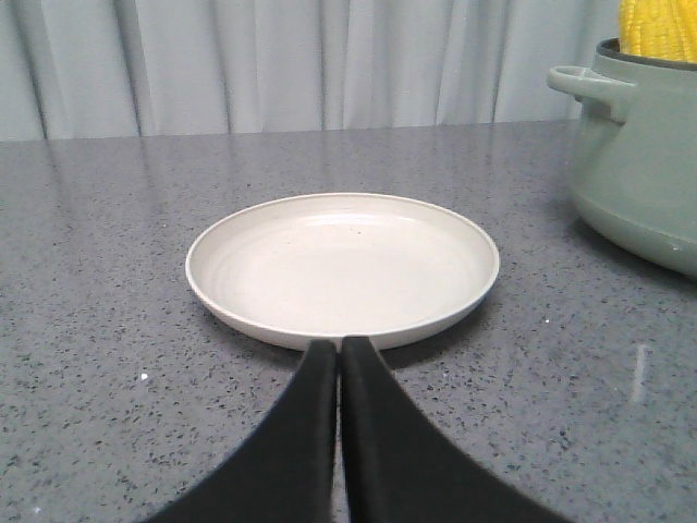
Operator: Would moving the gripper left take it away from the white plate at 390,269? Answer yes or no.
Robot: Yes
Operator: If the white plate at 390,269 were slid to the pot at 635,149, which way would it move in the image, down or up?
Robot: up
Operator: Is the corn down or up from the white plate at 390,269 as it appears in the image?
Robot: up
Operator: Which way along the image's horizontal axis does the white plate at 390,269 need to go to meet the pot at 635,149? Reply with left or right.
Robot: right
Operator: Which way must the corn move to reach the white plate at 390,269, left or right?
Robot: left
